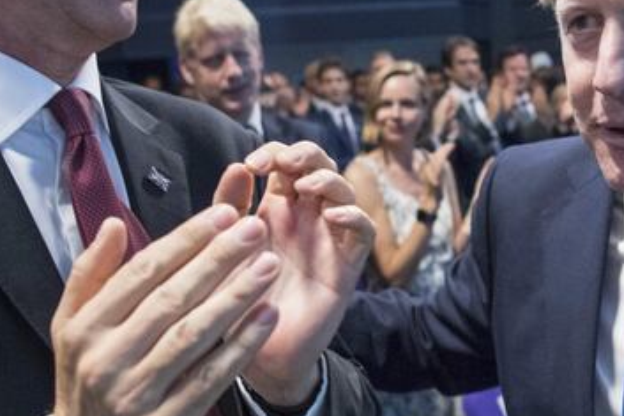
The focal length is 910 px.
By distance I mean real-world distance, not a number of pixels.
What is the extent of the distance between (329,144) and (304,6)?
35.1ft

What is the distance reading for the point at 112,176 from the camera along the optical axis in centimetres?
112

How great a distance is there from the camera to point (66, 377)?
2.49 ft

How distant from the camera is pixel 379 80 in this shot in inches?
143

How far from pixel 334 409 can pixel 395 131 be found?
2.57 metres

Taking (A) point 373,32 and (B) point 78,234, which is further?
(A) point 373,32

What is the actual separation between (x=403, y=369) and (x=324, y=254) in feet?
1.62

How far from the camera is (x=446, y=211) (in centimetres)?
358

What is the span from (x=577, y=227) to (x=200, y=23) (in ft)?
7.88

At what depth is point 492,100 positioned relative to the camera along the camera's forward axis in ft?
26.6

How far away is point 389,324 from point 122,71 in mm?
13870

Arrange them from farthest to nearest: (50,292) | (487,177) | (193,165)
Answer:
1. (487,177)
2. (193,165)
3. (50,292)

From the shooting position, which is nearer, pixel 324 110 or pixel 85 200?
pixel 85 200

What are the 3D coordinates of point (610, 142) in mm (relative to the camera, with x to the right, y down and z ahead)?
(363, -79, 1069)

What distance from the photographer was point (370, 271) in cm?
339

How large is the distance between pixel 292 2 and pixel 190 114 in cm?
1398

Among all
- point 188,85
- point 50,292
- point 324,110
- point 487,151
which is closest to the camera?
point 50,292

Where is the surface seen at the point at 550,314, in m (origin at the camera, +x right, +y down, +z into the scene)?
(0.33, 0.15, 1.24)

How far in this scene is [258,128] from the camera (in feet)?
12.1

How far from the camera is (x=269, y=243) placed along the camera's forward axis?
1.05 metres

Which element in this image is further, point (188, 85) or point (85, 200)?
point (188, 85)

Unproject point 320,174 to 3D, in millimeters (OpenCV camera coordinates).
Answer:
(11, -37, 991)

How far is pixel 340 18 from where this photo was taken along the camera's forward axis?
15.1 metres
